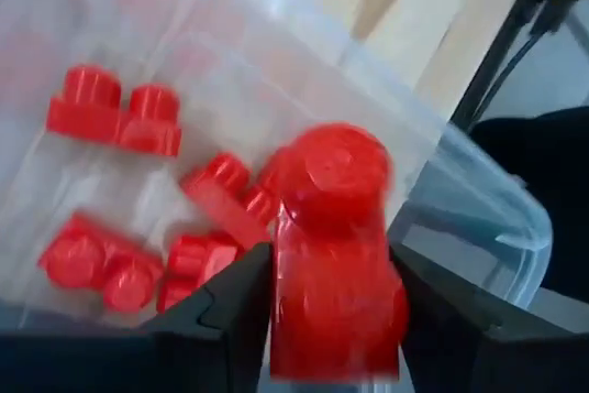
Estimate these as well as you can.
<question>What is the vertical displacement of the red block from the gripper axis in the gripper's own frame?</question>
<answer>up 0.6 in</answer>
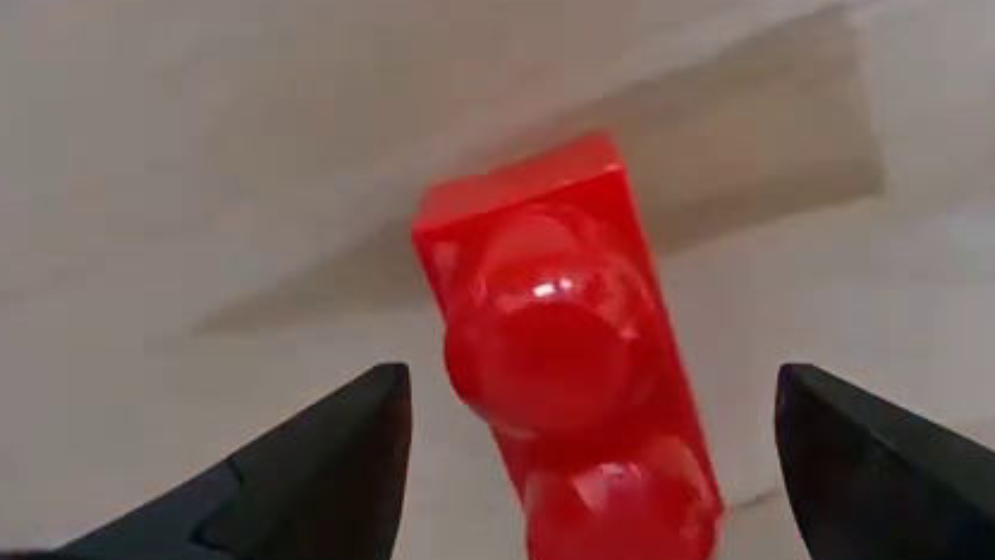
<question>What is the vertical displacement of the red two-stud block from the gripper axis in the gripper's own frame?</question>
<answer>up 0.5 in</answer>
